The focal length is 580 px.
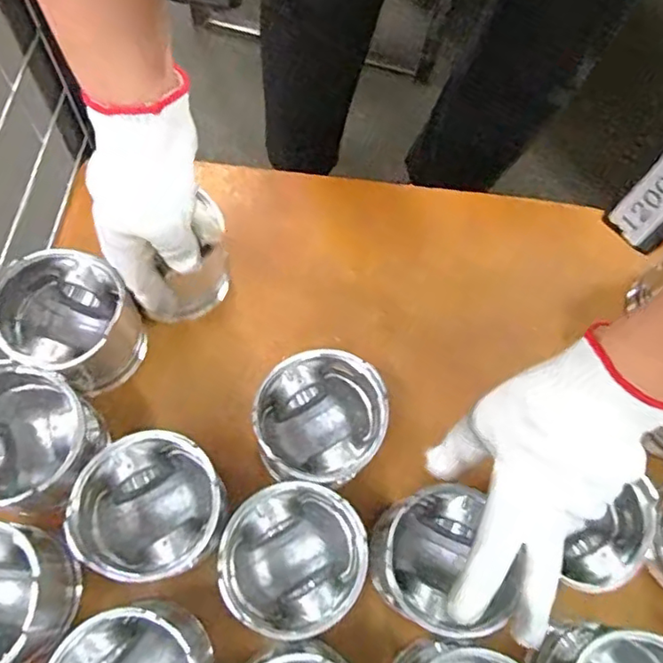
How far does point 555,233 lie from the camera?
0.525 metres

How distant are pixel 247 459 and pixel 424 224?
268 millimetres

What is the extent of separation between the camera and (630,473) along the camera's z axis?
0.312 meters

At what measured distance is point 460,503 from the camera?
38.2 centimetres

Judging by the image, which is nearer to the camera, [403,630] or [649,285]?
[403,630]

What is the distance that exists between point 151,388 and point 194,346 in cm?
4.8

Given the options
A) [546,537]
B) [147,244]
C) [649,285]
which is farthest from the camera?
[649,285]

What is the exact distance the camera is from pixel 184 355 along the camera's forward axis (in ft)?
1.586

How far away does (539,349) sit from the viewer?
492 millimetres

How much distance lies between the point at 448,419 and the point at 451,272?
0.458 feet

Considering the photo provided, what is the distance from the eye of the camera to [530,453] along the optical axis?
324 millimetres

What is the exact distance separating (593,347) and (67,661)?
333 millimetres

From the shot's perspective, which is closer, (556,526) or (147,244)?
(556,526)

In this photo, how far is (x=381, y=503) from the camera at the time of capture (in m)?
0.435

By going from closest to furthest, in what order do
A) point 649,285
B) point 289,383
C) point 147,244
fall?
point 147,244
point 289,383
point 649,285

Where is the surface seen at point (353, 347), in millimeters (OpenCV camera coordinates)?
(18, 13, 489)

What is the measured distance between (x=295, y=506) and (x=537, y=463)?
16.0 centimetres

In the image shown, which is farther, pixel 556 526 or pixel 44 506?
pixel 44 506

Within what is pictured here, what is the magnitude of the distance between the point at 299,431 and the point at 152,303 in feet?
0.473

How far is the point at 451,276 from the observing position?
0.530 metres

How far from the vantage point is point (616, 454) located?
12.22 inches

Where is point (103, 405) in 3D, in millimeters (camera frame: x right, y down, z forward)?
(-180, 58, 459)

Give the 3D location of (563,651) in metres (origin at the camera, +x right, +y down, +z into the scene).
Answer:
(0.152, 0.209, 0.383)
